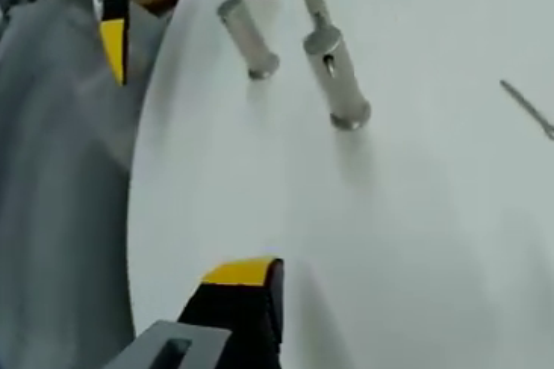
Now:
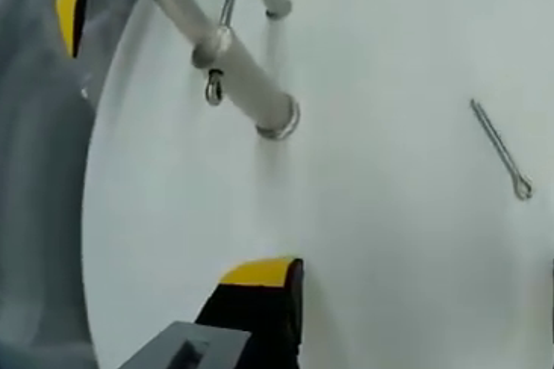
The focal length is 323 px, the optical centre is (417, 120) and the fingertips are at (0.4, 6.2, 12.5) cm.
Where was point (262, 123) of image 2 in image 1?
[339, 113]
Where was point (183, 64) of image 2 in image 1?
[240, 80]
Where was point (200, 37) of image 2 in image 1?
[255, 57]
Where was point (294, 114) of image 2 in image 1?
[366, 107]
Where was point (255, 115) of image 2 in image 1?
[332, 106]
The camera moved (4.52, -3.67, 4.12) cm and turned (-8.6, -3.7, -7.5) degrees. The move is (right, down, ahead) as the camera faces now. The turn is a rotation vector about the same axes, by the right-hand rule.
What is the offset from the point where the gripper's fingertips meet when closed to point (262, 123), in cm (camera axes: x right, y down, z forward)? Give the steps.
Same point in image 1: (339, 113)
Lens distortion: too large to triangulate
Estimated depth ≈ 13.9 cm
Right of the camera ≈ -7.3 cm
Down from the camera ≈ 0.1 cm
From the fingertips = (right, down, depth) − fingertips = (-7.3, 0.1, 13.9) − (0.4, 6.2, 12.5) = (-7.7, -6.1, 1.4) cm
Between the fingers? no
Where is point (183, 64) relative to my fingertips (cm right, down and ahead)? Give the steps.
Same point in image 1: (240, 80)
Lens distortion: too large to triangulate
Estimated depth ≈ 17.9 cm
Right of the camera ≈ -16.3 cm
Down from the camera ≈ -4.0 cm
From the fingertips = (right, down, depth) − fingertips = (-16.3, -4.0, 17.9) − (0.4, 6.2, 12.5) = (-16.7, -10.2, 5.4) cm
Between the fingers? no
